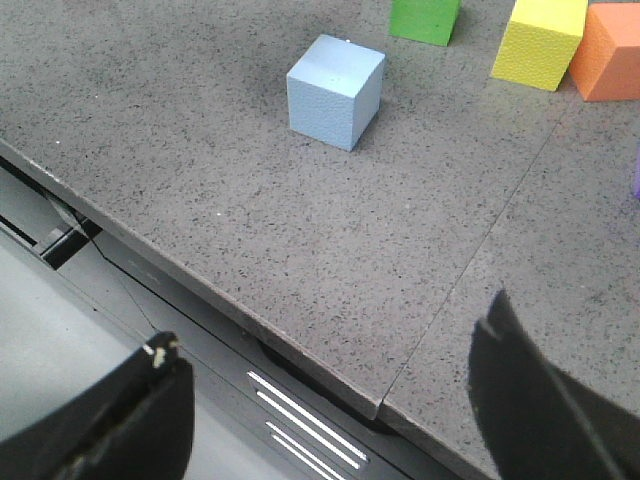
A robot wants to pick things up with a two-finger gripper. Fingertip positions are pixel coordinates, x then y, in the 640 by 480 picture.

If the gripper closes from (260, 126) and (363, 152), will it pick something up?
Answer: No

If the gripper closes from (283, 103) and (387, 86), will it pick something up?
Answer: Yes

